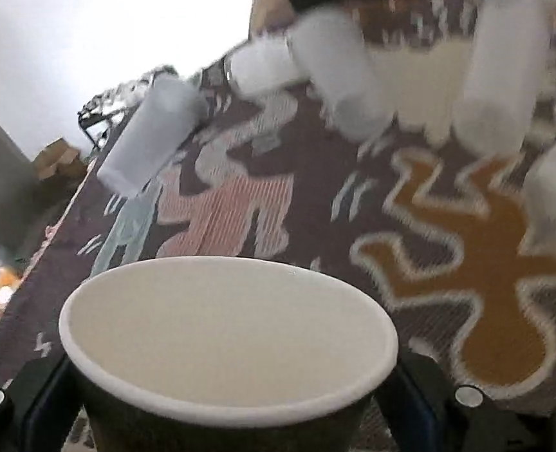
**Where along the depth axis is the surface at <304, 448>, counting from the camera? Answer in a sentence.**
The range from the camera to the surface at <304, 448> is 71 mm.

**closer to camera: the surface at <327, 150> or the surface at <51, 129>? Answer in a sentence.**
Checking the surface at <327, 150> against the surface at <51, 129>, the one with less depth is the surface at <327, 150>.

**depth of the surface at <107, 75>
Tell me briefly.**
The surface at <107, 75> is at a depth of 2000 mm.

**Could you check if the surface at <376, 141> is closer to the camera than 600 mm?**
Yes

**Which sits closer to the camera, the surface at <105, 418> or the surface at <157, 98>, in this frame? Answer in a sentence.**
Comparing how far the surface at <105, 418> and the surface at <157, 98> are from the camera, the nearer is the surface at <105, 418>.

**Checking: how far is the surface at <376, 141> from the surface at <327, 150>? Answer in a sentence.**
The direct distance between the surface at <376, 141> and the surface at <327, 150> works out to 47 mm.

**What's the straight distance from the surface at <105, 418> over to the surface at <107, 75>? Answer in a sentence.**
distance from the surface at <105, 418> to the surface at <107, 75> is roughly 2324 mm

